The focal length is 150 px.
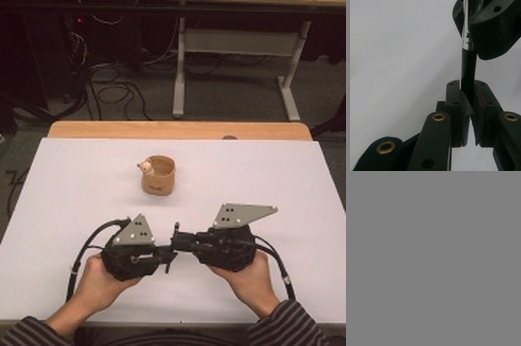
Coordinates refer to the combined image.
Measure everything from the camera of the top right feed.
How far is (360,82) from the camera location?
0.23 m

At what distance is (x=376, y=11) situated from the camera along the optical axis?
33.7 centimetres

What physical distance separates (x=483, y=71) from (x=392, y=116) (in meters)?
0.15

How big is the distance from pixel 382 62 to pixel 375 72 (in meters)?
0.02

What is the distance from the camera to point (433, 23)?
317 mm

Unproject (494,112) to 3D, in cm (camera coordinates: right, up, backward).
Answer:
(3.0, -1.4, -7.6)

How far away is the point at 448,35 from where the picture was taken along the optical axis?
0.972 feet

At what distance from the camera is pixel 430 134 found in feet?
0.20

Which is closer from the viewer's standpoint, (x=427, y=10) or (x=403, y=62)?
(x=403, y=62)

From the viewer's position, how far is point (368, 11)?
1.104 feet

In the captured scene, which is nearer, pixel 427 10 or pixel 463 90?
pixel 463 90

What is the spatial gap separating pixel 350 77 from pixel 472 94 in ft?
0.66

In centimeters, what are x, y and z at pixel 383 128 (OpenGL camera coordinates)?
(-6.1, -5.2, -19.2)

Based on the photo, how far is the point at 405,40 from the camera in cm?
28.5

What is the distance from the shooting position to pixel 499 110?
3.00 inches

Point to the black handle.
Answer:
(468,71)

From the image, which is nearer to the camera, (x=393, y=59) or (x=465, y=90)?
(x=465, y=90)
